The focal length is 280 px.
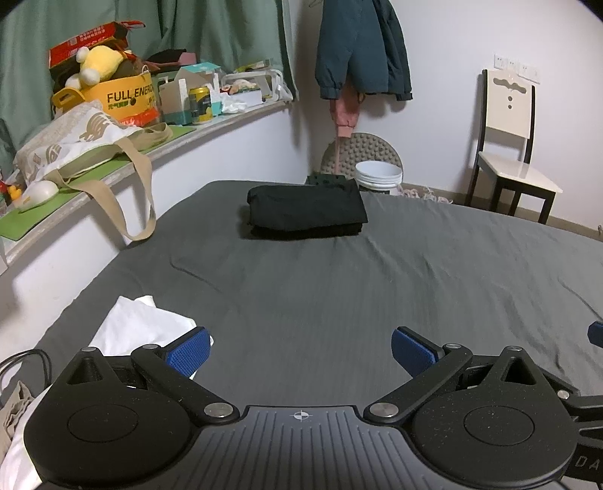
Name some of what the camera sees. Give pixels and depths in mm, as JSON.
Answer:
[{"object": "chair", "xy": [516, 168], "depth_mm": 1087}, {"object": "white bucket", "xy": [377, 177], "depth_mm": 1269}, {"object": "jacket", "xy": [361, 49], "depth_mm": 923}, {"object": "grey bed", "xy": [338, 286], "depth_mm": 422}, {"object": "cluttered shelf", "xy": [114, 165], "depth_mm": 465}, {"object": "crumpled white garment", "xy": [140, 325], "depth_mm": 334}]

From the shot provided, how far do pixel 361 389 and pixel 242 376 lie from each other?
0.139 meters

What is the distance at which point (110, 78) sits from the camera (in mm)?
628

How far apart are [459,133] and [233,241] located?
152.2 cm

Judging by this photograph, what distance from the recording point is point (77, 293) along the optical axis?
408 millimetres

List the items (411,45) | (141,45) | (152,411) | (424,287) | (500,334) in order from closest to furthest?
(152,411)
(500,334)
(424,287)
(141,45)
(411,45)

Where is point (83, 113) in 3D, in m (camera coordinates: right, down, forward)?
(-0.557, -0.382, 0.493)

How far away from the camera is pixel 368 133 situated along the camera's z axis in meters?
1.531

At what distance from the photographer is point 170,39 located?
1.000m

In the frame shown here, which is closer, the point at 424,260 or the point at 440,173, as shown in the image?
the point at 424,260

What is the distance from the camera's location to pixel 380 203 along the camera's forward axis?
603 mm

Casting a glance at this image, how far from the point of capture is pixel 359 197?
1.709 ft

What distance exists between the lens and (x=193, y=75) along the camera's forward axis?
653 mm

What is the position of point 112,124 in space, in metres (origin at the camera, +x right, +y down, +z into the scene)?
(-0.437, -0.318, 0.497)

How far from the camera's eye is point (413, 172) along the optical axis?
159.9cm

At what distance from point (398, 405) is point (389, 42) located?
4.896ft

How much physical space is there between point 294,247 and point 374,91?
97.6cm

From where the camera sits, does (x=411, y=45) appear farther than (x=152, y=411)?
Yes
